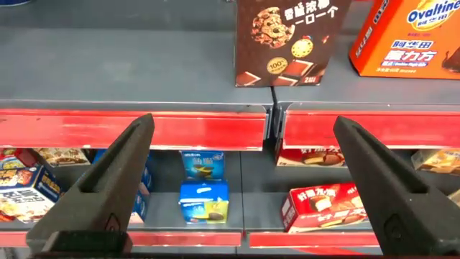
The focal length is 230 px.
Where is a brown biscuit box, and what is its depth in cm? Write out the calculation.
Location: (292, 39)
Edges: (236, 43), (334, 43)
Size in pixels = 334 - 236 = 98 px
Actual size ≈ 8.3 cm
Distance from the camera = focal length * actual size / size in pixels = 230 * 8.3 / 98 = 19.5 cm
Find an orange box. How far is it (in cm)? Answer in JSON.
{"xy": [410, 36], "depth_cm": 20.2}
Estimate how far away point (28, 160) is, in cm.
53.8
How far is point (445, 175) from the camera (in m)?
0.570
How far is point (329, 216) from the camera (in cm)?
44.3
